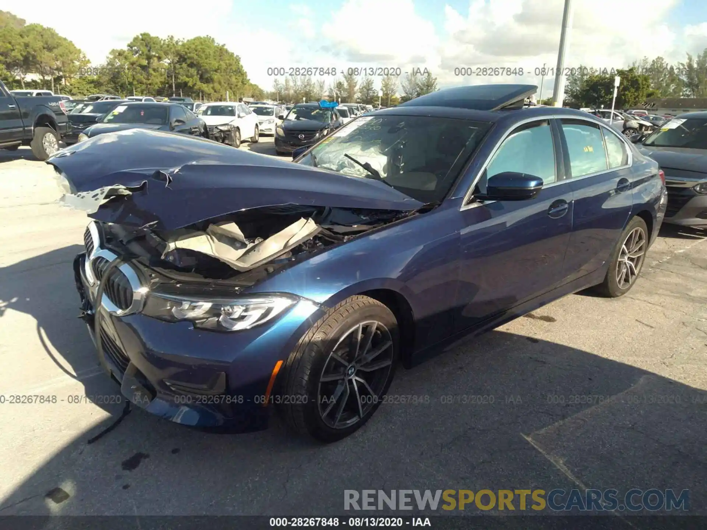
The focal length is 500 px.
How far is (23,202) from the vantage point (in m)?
8.48

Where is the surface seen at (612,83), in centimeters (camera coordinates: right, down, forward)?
(2727, -1909, 5256)

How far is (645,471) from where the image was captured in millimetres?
2633

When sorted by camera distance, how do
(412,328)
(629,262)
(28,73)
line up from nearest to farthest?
1. (412,328)
2. (629,262)
3. (28,73)

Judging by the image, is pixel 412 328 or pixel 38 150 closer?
pixel 412 328

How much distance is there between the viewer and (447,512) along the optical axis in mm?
2342

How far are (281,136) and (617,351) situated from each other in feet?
45.8

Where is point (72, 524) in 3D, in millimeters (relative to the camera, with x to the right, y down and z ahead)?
(-1224, 1131, 2174)

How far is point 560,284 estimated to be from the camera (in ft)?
13.3

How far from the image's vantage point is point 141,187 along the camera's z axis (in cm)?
243

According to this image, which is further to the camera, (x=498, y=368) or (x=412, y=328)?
(x=498, y=368)

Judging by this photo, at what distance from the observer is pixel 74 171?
262 cm

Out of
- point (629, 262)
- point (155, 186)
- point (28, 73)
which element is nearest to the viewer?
point (155, 186)

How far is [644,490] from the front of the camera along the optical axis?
98.7 inches

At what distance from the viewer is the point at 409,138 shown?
3.67 meters

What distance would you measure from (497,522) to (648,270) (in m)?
4.69

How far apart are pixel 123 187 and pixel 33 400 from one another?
1.61 metres

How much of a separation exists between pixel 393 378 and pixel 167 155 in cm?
190

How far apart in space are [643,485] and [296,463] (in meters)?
1.78

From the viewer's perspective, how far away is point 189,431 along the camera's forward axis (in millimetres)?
2830

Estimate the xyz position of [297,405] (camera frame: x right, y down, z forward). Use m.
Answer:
(-0.27, 0.69, 2.45)

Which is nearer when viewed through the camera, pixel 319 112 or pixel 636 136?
pixel 636 136

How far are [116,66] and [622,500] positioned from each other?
2558 inches
